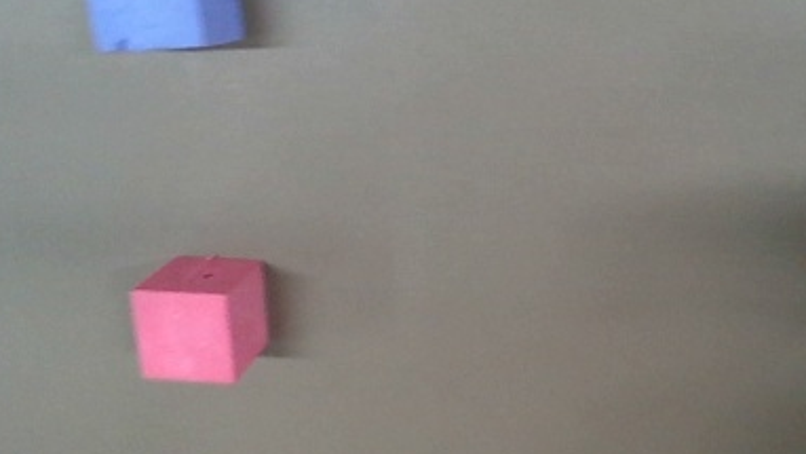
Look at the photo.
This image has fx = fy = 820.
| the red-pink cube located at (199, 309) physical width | 8 cm |
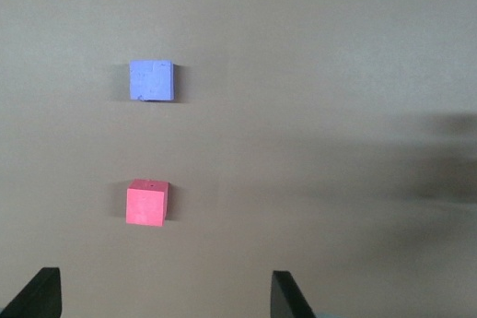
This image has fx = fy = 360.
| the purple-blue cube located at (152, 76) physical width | 6 cm |
